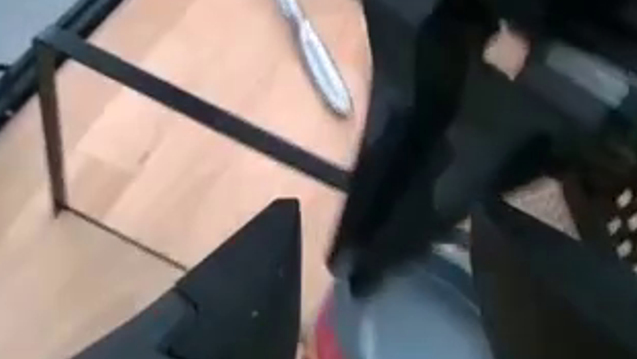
Quick one: the point at (224, 7) nearer the lens than the point at (539, 70)? Write 1 for yes and 0 for no.
0
When you look at this photo, can you tell me which of the two, the point at (595, 179) or the point at (193, 310), is positioned farther away from the camera that took it? Answer in a sentence.
From the camera's viewpoint, the farther of the point at (595, 179) and the point at (193, 310) is the point at (595, 179).
Could you work out the distance between the point at (224, 7) and the point at (60, 355)? Answer in a sentence.
The segment joining the point at (224, 7) and the point at (60, 355) has a length of 32.3 cm.
How far back from the lens is the point at (60, 355)? Answer in a sentence.
In camera coordinates, the point at (60, 355) has a depth of 33.7 cm.
Less than 3 cm between the lens and the point at (168, 300)? Write 1 for yes and 0 for no.
0
